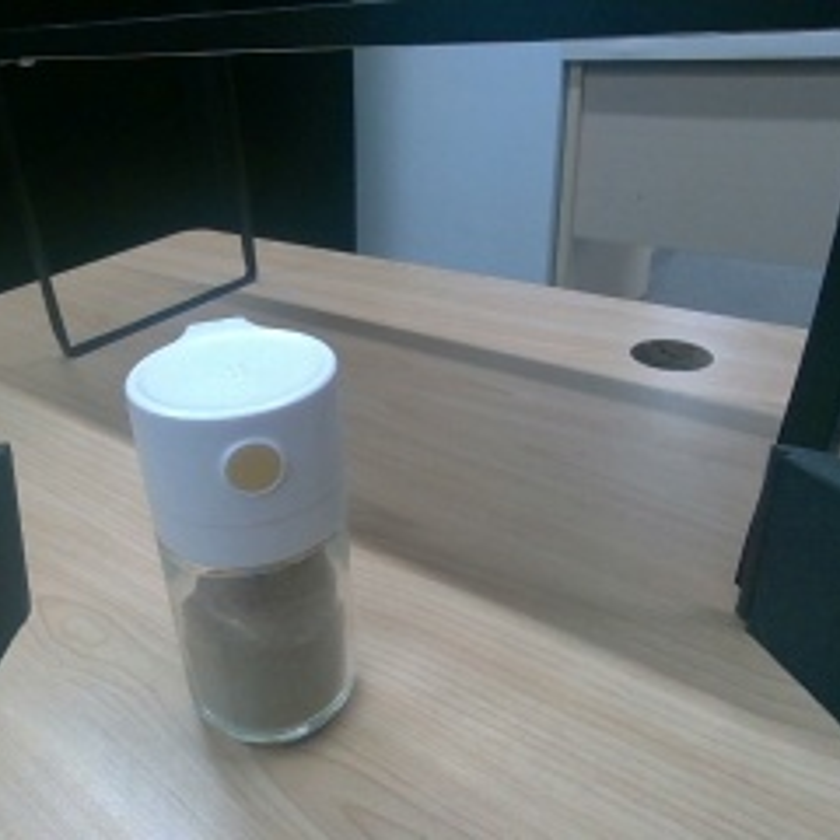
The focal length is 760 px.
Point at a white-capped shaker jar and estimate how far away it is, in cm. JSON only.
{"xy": [229, 393], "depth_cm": 25.3}
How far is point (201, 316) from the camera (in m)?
0.780
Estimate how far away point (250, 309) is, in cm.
79.1
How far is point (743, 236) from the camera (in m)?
1.624
